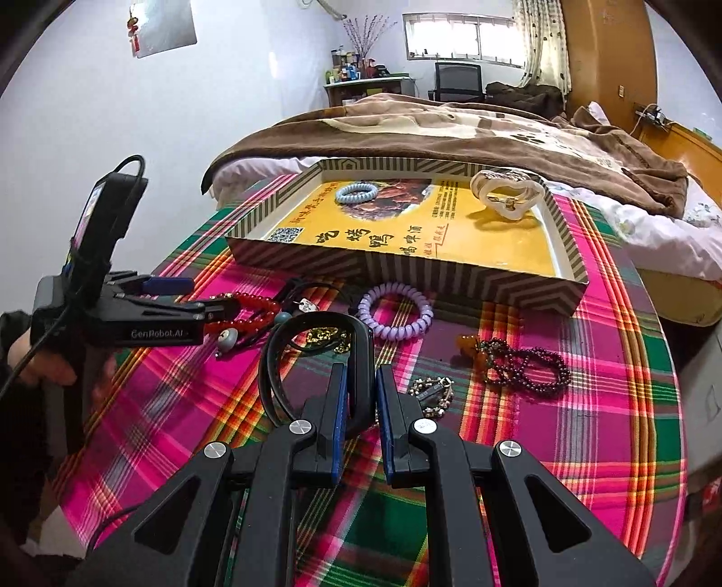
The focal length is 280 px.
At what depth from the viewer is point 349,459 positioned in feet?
0.432

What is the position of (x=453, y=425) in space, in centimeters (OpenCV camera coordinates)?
(5.2, 6.8, 13.8)

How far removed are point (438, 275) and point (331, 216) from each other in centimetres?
16.9

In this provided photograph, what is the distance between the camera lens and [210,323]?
0.197 metres

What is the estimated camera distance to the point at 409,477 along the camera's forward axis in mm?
62

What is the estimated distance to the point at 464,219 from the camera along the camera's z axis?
27.6 centimetres

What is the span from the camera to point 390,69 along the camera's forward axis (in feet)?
6.474

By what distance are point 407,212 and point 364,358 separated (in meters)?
0.225

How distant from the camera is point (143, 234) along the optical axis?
101.4 centimetres

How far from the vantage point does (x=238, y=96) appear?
1.251m

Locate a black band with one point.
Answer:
(356, 342)

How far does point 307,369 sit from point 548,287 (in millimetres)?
177

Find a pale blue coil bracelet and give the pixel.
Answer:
(356,192)

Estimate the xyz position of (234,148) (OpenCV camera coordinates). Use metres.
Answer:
(-0.393, -0.488, 0.713)

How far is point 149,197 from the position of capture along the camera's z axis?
38.85 inches

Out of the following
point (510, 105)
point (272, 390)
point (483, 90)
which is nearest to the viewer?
point (272, 390)

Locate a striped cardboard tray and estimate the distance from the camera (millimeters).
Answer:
[451, 276], 190 millimeters

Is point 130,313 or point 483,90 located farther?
point 483,90

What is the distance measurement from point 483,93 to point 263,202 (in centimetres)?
259.5

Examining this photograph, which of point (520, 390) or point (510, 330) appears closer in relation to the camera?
point (520, 390)

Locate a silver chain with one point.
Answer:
(430, 393)

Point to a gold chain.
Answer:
[327,336]

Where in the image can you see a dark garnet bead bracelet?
(528, 365)
